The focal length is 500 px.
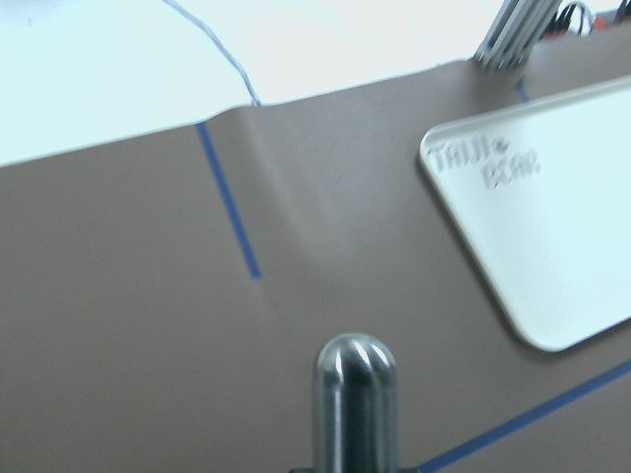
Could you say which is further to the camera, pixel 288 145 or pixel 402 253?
pixel 288 145

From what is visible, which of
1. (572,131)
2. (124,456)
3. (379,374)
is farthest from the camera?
(572,131)

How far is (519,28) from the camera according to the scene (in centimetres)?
59.4

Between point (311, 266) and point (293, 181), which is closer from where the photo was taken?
point (311, 266)

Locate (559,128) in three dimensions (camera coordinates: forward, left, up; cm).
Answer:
(60.0, -29.7, 13.2)

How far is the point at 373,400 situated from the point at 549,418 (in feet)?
1.293

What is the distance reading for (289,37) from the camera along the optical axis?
74.7 cm

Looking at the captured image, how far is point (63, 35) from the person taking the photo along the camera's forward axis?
2.199 feet

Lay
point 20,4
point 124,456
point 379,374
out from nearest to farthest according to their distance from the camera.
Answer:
point 379,374, point 124,456, point 20,4

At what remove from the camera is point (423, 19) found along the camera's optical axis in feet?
2.640

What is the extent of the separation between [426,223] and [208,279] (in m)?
0.229

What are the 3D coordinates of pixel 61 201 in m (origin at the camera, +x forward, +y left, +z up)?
(0.470, 0.240, 0.033)

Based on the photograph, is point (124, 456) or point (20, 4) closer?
point (124, 456)

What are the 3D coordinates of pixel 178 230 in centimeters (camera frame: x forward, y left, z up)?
(47.3, 13.0, 0.6)

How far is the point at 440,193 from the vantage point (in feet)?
1.747

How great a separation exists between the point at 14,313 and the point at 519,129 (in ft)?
1.836

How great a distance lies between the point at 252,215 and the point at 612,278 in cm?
38.0

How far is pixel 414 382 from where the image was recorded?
0.438 metres

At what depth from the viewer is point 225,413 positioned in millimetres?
406

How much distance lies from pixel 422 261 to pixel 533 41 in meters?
0.344

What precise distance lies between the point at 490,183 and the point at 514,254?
0.281 feet

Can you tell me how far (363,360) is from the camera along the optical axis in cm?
12.3

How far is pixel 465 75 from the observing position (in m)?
0.619
